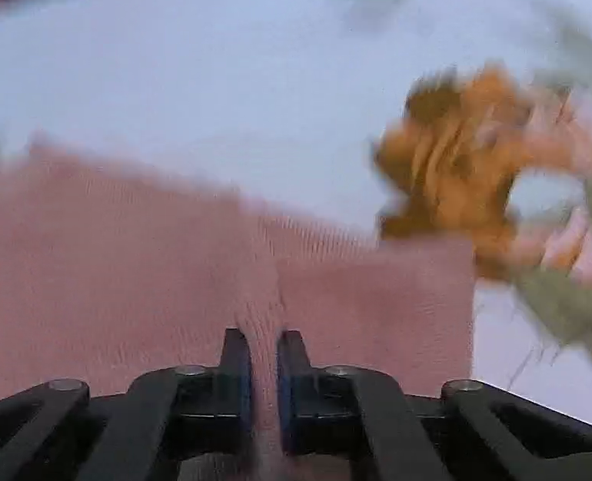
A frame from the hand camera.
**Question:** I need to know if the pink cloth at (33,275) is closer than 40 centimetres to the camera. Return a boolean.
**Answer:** true

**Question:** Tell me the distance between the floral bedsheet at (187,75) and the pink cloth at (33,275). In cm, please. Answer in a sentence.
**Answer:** It comes to 13.2 centimetres.

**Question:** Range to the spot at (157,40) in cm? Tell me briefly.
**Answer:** Maybe 30.3 centimetres.

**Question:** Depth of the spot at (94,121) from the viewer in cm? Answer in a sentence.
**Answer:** It's 26.2 centimetres away.

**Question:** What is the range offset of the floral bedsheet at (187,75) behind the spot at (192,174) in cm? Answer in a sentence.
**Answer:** Depth difference is 4.7 centimetres.

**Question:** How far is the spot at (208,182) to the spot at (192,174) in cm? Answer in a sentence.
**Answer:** That's roughly 0.9 centimetres.

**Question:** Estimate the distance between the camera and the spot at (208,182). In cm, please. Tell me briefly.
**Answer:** Depth: 22.4 centimetres.

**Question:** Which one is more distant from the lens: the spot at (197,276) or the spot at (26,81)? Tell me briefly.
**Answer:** Looks like the spot at (26,81).

